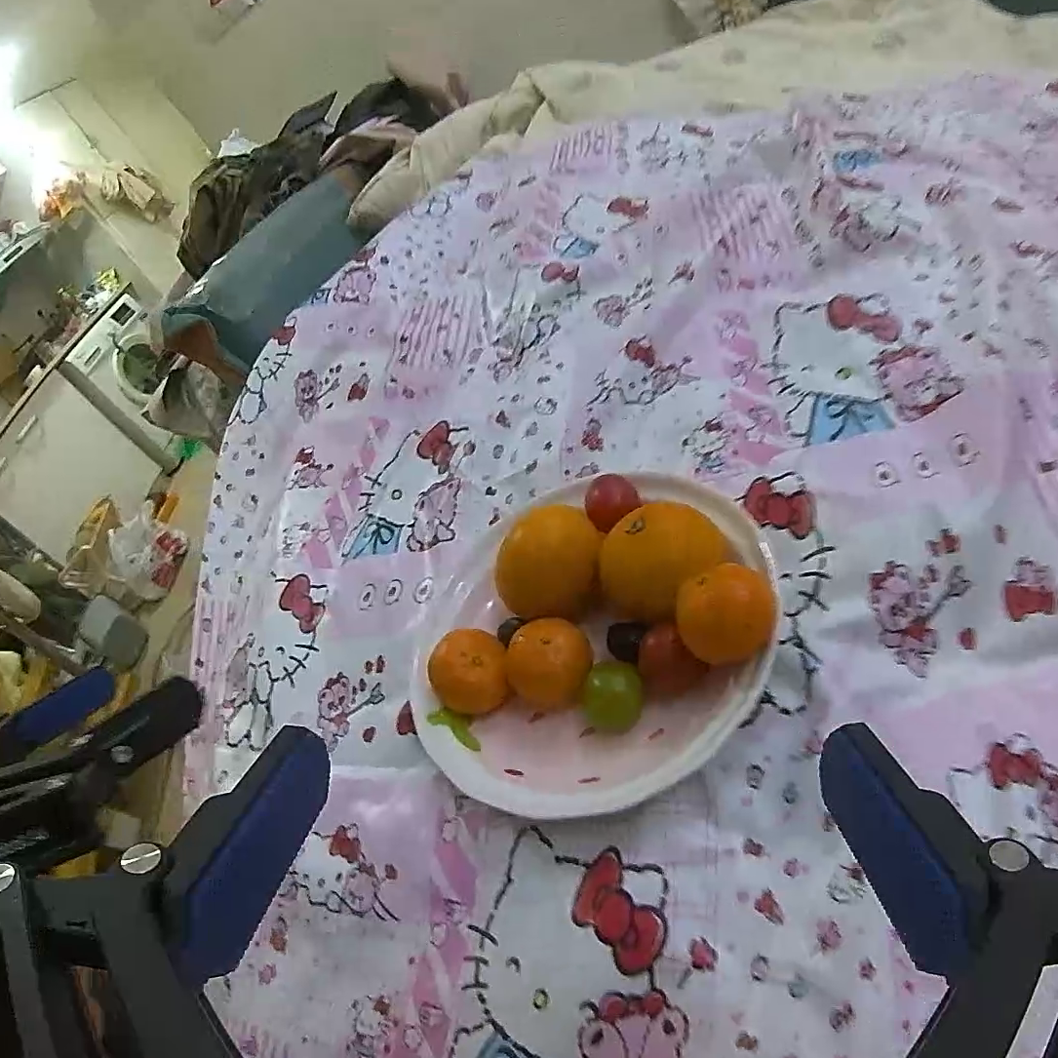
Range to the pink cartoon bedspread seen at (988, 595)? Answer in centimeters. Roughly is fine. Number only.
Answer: 23
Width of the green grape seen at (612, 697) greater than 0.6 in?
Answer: yep
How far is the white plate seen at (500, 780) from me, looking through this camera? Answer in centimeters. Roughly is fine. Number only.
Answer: 27
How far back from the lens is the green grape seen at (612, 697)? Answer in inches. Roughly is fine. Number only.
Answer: 11
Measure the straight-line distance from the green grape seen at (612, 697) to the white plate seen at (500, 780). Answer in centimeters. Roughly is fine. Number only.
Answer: 7
